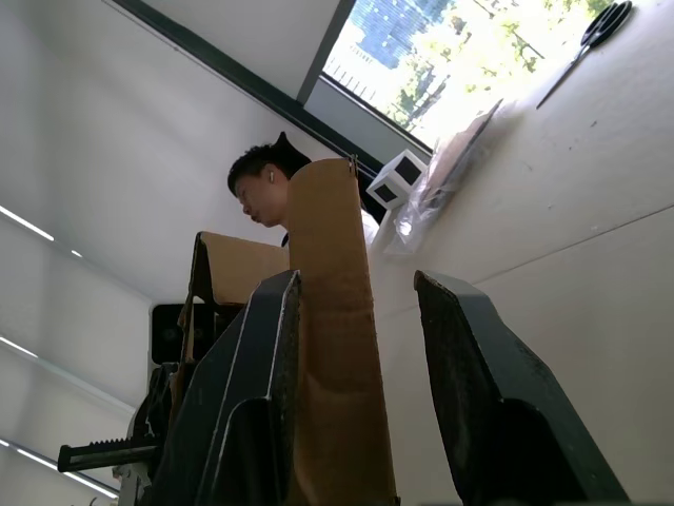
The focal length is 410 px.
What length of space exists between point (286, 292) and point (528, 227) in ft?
1.14

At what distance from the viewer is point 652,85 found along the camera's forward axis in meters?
0.34

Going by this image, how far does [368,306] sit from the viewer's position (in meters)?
0.10

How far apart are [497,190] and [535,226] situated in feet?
0.39

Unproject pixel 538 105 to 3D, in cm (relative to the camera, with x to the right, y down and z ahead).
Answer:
(24.8, -18.0, 50.8)

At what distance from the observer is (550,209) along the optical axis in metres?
0.36

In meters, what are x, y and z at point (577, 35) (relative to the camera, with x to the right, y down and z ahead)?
(0.305, -0.275, 0.520)

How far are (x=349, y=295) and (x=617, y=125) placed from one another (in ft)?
1.16

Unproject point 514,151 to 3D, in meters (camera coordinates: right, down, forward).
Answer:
(0.214, -0.122, 0.499)

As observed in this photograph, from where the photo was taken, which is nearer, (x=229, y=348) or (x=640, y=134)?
(x=229, y=348)

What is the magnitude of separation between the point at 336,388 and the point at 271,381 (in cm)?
3.7

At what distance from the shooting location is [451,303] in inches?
3.11

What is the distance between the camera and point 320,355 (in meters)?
0.10

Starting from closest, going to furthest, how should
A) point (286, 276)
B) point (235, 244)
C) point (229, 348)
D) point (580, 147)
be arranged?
point (229, 348), point (286, 276), point (235, 244), point (580, 147)

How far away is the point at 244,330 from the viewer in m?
0.07

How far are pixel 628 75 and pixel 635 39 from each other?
6.2 centimetres

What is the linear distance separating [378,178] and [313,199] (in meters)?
0.72

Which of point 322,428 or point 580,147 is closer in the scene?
point 322,428

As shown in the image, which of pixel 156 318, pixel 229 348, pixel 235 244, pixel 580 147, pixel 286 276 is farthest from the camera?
pixel 580 147

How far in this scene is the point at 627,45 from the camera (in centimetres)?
41.3

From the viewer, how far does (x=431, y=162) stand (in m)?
0.65

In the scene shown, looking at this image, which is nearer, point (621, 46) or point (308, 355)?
point (308, 355)

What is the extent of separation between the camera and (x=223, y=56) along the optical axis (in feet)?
3.50
